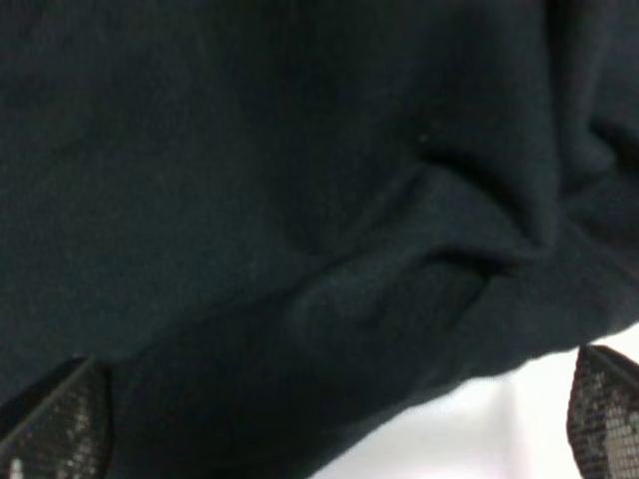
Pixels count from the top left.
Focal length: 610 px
Query: How far does the camera sit from the spot at (571, 165)?
A: 0.142 m B: 0.278 m
Result: A: 0.142 m
Query: For this image, determine the depth of the spot at (480, 342).
A: 0.219 m B: 0.093 m C: 0.338 m D: 0.143 m
Result: D: 0.143 m
Query: How far is the spot at (591, 240) from me, looking through this camera?
A: 0.301 m B: 0.147 m C: 0.616 m D: 1.259 m
Result: B: 0.147 m
Query: So how far away from us is the spot at (371, 302) in this picture?
A: 0.143 m B: 0.220 m C: 0.093 m
Result: A: 0.143 m
Query: What's the distance to the spot at (517, 247) from the camera position?
A: 0.143 m B: 0.260 m C: 0.079 m D: 0.471 m
Result: A: 0.143 m
